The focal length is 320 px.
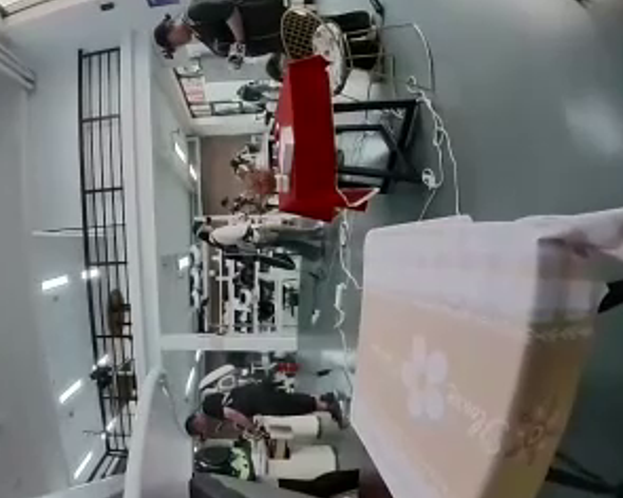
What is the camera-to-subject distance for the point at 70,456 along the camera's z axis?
5.045 metres

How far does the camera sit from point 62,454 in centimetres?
477.1

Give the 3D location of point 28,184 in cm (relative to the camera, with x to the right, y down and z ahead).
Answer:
(-505.7, -153.6, 449.1)

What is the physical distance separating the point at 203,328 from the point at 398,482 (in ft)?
16.531

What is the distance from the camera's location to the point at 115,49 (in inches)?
186.81

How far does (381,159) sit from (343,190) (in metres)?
0.860

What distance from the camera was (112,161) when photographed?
486.5 centimetres

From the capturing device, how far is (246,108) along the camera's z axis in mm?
8580

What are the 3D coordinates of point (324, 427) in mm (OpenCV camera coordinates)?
(263, 2043, 3507)

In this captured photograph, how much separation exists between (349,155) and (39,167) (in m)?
5.535

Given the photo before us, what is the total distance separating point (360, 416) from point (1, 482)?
805.9 cm

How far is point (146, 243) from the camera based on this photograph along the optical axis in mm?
4798

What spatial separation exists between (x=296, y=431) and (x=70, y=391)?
20.250ft

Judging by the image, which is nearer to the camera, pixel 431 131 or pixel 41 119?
pixel 431 131

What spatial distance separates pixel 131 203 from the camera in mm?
4689

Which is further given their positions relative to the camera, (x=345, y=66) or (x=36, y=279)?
(x=36, y=279)

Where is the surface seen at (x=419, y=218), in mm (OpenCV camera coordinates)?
(630, -184, 2008)

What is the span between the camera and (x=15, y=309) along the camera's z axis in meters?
4.445

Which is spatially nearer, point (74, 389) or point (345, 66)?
point (345, 66)

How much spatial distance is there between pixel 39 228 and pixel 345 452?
249.75 inches

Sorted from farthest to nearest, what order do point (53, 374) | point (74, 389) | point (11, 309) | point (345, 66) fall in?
point (74, 389)
point (53, 374)
point (11, 309)
point (345, 66)

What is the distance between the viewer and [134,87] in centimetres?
470.2

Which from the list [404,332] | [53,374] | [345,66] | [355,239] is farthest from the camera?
[53,374]
